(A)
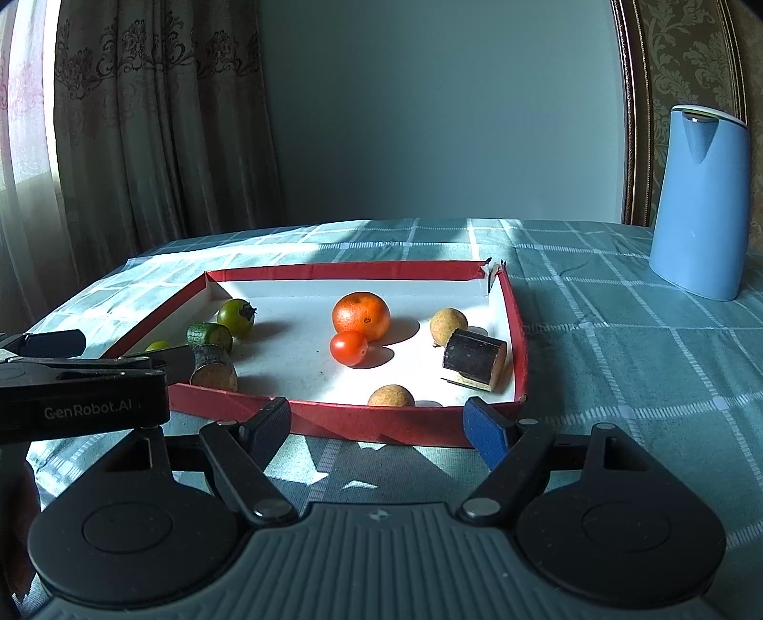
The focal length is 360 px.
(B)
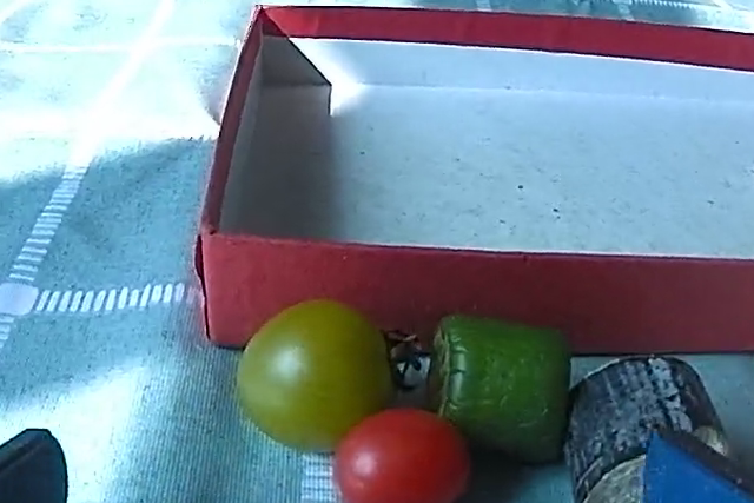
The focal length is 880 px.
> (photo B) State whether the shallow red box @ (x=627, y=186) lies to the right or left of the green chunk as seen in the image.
right
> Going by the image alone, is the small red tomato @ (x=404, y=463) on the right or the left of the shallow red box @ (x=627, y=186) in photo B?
left
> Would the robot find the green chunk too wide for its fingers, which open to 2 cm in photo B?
yes
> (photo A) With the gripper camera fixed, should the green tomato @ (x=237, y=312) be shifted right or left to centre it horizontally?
right
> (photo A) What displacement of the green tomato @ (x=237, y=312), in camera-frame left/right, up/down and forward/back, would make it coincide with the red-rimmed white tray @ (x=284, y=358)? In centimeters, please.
right 4.8 cm, down 3.6 cm, back 1.8 cm
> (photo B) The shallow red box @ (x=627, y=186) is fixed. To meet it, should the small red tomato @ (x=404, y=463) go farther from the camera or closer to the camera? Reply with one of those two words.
farther
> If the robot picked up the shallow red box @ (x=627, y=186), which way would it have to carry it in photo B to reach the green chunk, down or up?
down
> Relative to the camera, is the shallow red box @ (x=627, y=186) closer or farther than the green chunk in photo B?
farther
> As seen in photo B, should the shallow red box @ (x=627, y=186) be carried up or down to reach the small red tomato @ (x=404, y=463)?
down
